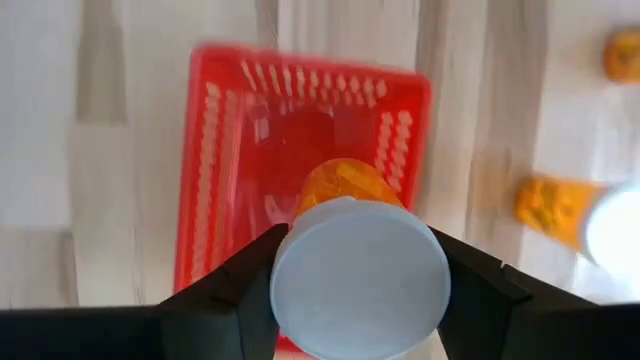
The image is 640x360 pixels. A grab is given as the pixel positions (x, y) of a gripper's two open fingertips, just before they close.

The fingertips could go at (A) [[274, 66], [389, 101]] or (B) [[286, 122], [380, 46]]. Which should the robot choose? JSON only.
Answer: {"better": "B", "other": "too_narrow"}

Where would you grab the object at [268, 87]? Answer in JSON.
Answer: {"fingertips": [[281, 38], [283, 115]]}

